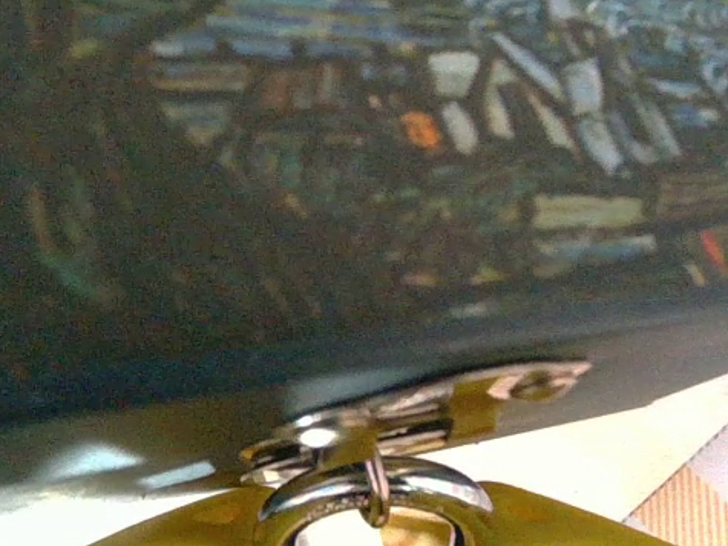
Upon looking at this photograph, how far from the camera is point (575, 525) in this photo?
73 mm

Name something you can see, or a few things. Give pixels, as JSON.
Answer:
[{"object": "small metal hasp", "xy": [498, 384]}, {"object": "box", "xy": [345, 117]}]

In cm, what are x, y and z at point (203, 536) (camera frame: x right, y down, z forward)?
(-1.9, 3.2, 7.2)

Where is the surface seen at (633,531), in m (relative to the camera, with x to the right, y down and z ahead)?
(0.033, 0.031, 0.072)

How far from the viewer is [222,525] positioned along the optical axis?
75mm

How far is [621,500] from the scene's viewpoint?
24.37 inches

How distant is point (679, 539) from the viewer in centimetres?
67.9

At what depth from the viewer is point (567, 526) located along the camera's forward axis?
0.239 ft

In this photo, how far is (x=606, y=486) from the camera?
0.566 metres

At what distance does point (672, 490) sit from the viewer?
2.305 ft

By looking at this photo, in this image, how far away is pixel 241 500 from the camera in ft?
0.267
